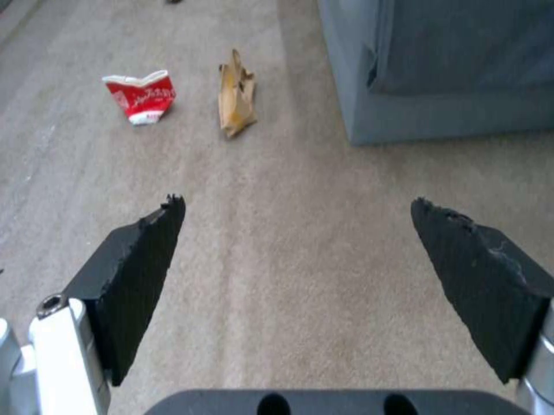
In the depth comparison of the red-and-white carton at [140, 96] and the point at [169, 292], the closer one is the point at [169, 292].
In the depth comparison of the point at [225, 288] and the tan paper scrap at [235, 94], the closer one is the point at [225, 288].
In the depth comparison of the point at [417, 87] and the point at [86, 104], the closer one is the point at [417, 87].
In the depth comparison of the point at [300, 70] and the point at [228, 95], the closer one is the point at [228, 95].
